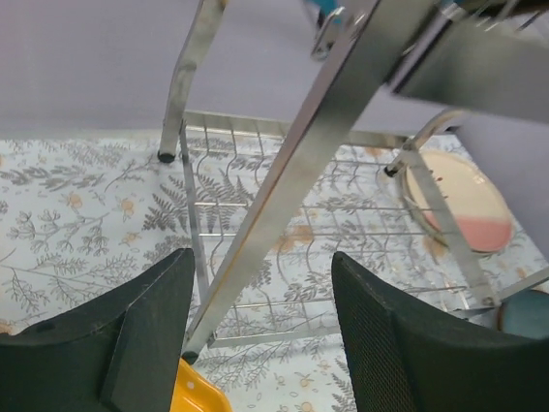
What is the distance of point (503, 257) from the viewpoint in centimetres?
64.3

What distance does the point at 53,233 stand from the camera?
0.398 metres

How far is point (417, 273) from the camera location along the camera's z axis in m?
0.553

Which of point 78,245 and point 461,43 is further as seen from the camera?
point 78,245

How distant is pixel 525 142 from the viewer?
0.743 metres

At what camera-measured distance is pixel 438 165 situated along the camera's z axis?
0.703 m

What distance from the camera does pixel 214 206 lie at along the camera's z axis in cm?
49.4

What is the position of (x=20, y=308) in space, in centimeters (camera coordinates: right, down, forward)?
(-23.9, 9.7, 34.6)

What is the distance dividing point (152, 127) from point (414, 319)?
0.513 m

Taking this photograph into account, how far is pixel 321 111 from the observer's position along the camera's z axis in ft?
0.442

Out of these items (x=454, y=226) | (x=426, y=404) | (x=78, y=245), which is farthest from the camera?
(x=454, y=226)

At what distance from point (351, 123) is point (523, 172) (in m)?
0.761

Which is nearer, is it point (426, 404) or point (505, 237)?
point (426, 404)

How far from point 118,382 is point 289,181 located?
107 mm

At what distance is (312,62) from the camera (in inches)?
22.12

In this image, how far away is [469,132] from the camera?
84.7 cm

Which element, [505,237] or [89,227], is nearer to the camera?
[89,227]

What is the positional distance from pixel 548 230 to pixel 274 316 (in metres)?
0.589

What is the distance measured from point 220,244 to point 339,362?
19.5 cm

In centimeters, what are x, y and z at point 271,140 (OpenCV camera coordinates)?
(-0.5, -10.4, 60.7)

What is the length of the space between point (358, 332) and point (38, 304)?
0.359 metres

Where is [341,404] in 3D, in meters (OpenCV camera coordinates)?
(0.072, 0.215, 0.406)

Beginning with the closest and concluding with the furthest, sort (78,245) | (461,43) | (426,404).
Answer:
1. (426,404)
2. (461,43)
3. (78,245)
